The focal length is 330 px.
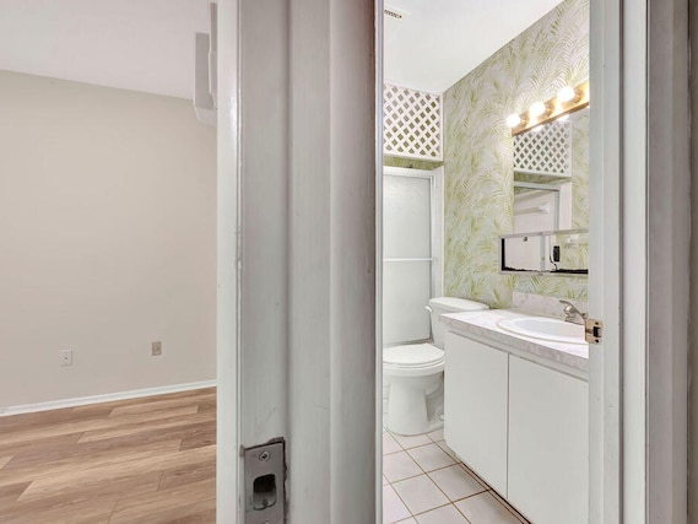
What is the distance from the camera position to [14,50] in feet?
6.91

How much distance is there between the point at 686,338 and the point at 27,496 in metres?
2.63

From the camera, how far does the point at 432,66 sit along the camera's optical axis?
7.63ft

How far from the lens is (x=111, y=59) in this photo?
7.22ft

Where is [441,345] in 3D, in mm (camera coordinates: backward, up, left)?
(-2387, -609, -675)

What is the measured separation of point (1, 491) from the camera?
1.60 metres

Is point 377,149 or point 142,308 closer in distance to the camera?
point 377,149

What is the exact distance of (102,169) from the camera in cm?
250

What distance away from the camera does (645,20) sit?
74cm

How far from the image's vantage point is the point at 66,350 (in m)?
2.44

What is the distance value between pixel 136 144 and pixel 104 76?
47cm

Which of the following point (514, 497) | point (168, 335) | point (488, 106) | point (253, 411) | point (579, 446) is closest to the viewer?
point (253, 411)

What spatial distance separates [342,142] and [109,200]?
2863 mm

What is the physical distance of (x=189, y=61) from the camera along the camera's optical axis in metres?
2.25

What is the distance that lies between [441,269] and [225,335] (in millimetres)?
2584

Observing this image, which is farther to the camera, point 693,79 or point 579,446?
point 579,446

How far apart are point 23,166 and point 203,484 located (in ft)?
8.05

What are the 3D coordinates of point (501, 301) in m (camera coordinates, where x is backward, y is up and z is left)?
(-2.09, -0.25, -0.98)

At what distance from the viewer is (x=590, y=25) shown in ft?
2.82

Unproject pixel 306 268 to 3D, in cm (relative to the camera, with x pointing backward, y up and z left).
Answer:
(-32, -1, 4)

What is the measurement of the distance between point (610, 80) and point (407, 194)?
2.01 m

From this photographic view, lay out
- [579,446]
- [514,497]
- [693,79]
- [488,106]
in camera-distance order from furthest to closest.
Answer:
[488,106] > [514,497] > [579,446] > [693,79]

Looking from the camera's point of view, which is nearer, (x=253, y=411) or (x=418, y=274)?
(x=253, y=411)
